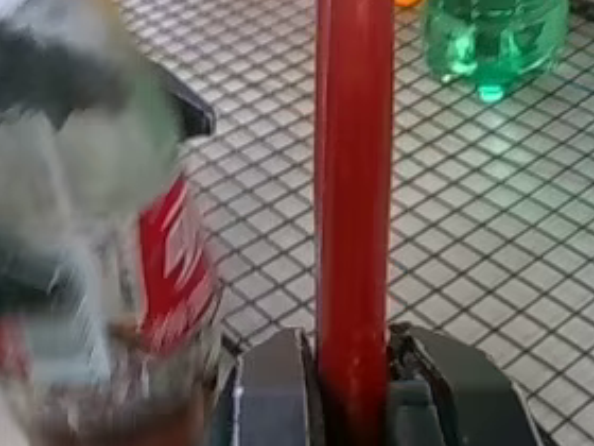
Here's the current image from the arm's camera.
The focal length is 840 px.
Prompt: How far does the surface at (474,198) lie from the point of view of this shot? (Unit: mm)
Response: approximately 316 mm

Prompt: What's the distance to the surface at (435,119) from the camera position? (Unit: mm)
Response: approximately 354 mm

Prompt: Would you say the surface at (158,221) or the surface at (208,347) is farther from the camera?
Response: the surface at (208,347)

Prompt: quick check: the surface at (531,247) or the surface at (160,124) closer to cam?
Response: the surface at (160,124)

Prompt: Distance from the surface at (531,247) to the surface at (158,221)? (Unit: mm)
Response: approximately 170 mm

